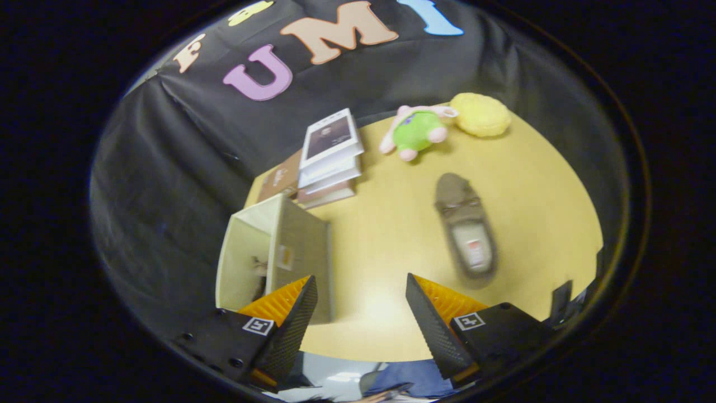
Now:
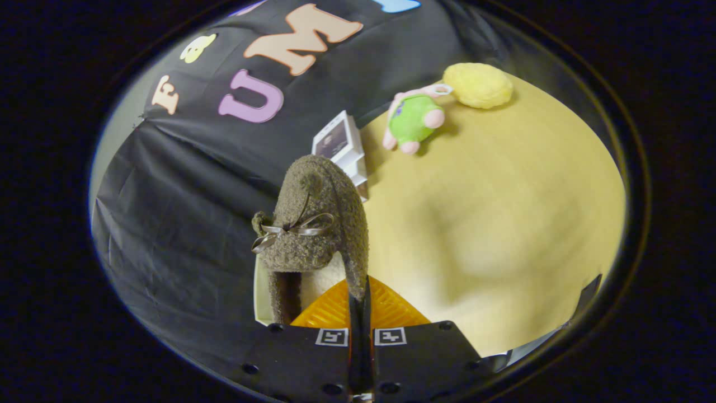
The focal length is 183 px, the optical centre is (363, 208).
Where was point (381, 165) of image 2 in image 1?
[371, 166]
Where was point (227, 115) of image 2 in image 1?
[229, 85]
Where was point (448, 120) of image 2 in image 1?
[447, 139]
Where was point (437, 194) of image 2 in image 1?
[423, 200]
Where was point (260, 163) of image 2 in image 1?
[240, 142]
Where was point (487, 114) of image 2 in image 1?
[478, 141]
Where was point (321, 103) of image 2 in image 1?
[324, 96]
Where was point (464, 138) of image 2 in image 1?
[454, 157]
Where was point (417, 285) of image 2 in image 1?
[396, 281]
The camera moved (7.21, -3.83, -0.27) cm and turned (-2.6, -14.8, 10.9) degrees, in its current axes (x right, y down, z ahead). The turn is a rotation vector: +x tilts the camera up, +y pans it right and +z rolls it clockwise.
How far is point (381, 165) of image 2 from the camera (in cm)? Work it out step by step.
In image 1: (371, 166)
Lens distortion: too large to triangulate
Depth ≈ 47.5 cm
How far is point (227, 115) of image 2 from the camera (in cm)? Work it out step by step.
In image 1: (229, 85)
Lens distortion: too large to triangulate
Depth ≈ 57.9 cm
